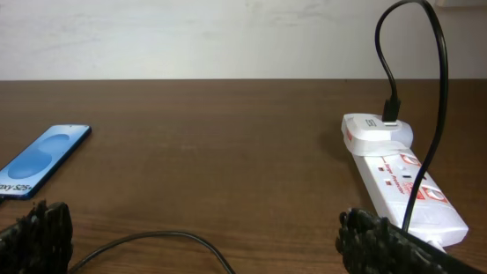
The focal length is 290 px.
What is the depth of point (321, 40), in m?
0.57
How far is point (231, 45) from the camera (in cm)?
59.8
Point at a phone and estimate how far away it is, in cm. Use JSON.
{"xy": [18, 181], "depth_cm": 36.3}
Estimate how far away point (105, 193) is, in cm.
34.8
